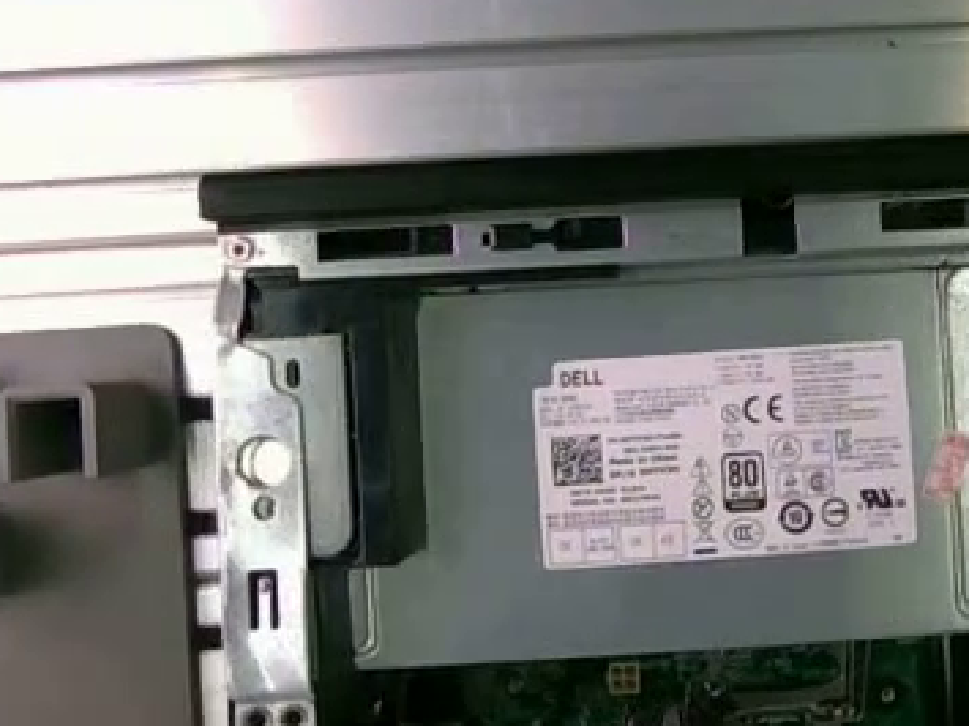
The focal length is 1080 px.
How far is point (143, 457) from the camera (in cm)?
36.7
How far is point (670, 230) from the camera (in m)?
0.215
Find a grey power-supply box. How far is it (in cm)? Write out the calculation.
Pixel: (683, 462)
Edge pixels: (652, 280), (674, 647)
Span in pixels = √((674 - 652)² + (647 - 280)²) = 368 px
Actual span ≈ 7.6 cm
Depth = focal length × actual span / span in pixels = 1080 × 7.6 / 368 = 22.3 cm
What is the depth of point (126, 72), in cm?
38.1
